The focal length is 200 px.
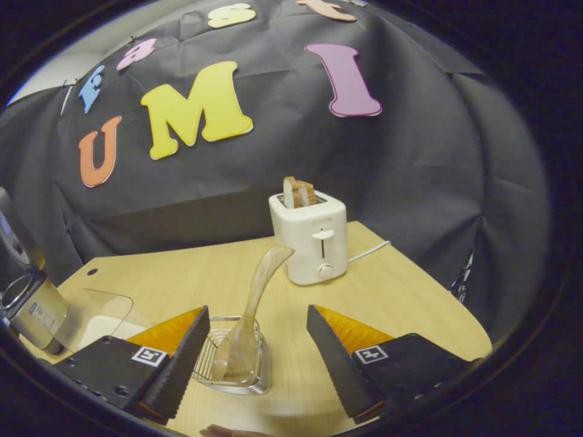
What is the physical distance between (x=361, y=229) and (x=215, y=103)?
59.3cm

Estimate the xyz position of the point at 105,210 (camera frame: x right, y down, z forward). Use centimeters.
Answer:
(-73.7, -6.1, 54.6)

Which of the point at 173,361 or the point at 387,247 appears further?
the point at 387,247

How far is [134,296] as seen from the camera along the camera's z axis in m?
0.34

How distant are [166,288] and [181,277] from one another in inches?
2.05

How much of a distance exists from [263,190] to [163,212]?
35.0cm

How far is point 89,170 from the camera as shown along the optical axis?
49.3 cm

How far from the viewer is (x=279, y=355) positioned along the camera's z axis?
0.664 feet

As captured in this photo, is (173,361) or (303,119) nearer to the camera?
(173,361)

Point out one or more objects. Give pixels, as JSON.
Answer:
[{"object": "wooden spoon", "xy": [254, 297]}, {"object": "chopstick holder", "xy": [232, 379]}]

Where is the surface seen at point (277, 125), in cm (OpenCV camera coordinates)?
(-2.5, -28.7, 49.1)

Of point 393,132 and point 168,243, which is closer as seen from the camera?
point 393,132

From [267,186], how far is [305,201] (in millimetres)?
190

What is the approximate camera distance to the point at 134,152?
0.50 meters

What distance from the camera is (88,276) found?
16.28 inches

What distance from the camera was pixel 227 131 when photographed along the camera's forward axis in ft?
1.62

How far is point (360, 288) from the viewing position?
335 millimetres

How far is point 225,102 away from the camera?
1.518 feet
